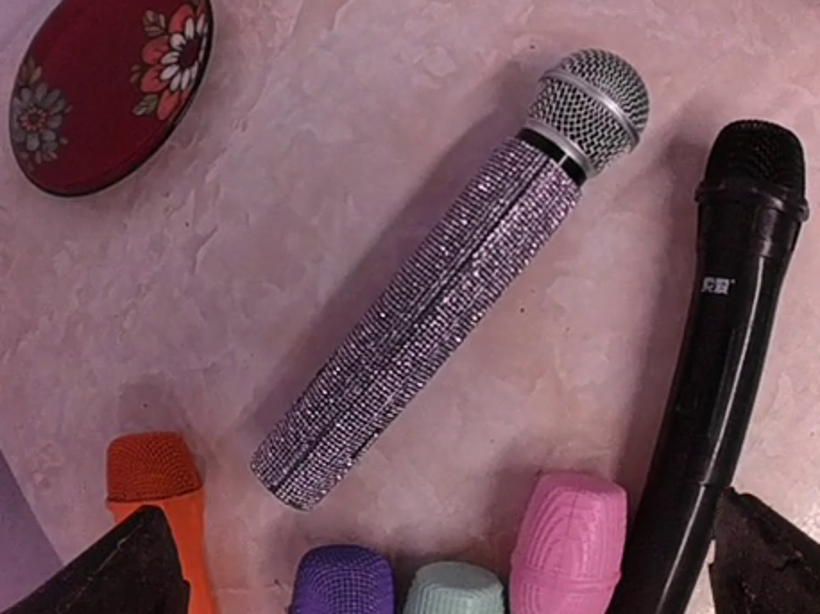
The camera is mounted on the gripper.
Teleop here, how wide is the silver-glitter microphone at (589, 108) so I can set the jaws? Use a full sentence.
A grasp on the silver-glitter microphone at (589, 108) requires a jaw opening of about 3.7 cm.
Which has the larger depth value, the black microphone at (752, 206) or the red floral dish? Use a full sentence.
Of the black microphone at (752, 206) and the red floral dish, the camera is farther from the red floral dish.
